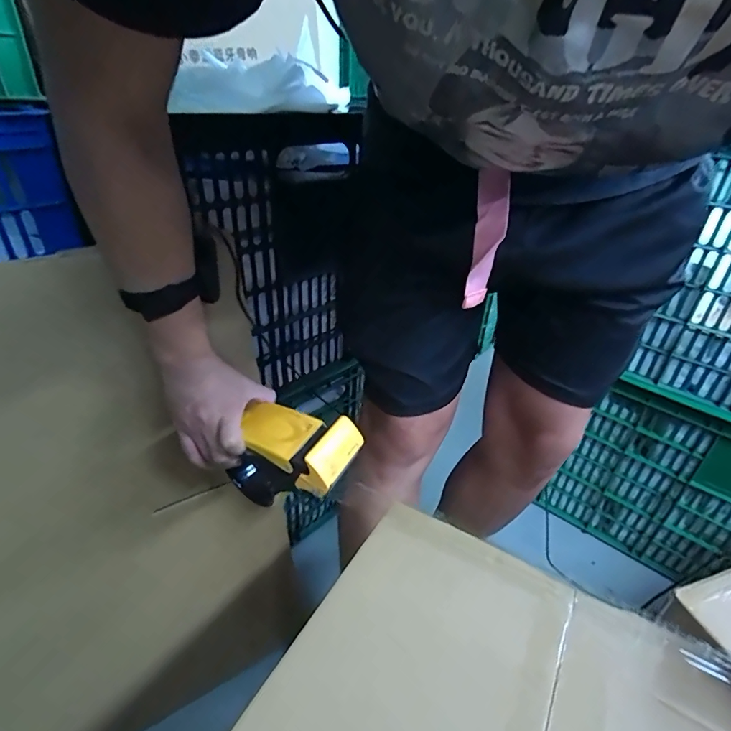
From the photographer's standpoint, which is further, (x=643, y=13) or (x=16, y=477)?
(x=16, y=477)

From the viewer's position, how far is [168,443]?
55.5 centimetres

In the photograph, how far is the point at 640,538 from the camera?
3.028 ft

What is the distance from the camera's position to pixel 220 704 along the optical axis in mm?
674

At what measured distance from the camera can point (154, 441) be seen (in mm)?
544

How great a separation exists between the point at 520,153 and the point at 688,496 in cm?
81.0

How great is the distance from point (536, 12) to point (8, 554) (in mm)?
647

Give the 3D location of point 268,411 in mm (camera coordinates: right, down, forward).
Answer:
(-112, 53, 504)

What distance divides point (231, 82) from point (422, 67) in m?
0.358

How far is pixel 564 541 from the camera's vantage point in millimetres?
998

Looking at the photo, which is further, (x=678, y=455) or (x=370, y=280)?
(x=678, y=455)

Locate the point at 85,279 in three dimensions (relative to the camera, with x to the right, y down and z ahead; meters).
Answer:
(-0.290, -0.089, 0.455)

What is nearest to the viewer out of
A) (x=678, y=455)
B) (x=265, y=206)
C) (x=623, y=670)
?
(x=623, y=670)

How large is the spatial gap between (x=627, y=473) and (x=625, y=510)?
92mm

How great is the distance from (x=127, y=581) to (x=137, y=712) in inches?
9.42

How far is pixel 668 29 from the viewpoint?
0.619ft

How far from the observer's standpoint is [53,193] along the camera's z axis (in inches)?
20.49

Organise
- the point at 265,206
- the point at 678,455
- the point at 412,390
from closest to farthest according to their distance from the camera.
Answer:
the point at 412,390 < the point at 265,206 < the point at 678,455

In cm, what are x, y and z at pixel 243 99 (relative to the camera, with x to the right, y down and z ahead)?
(-14.8, -32.4, 53.6)

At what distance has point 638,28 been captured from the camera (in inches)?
7.57

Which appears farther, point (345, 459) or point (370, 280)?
point (370, 280)

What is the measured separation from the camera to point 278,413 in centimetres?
50.2

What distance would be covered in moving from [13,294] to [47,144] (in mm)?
190
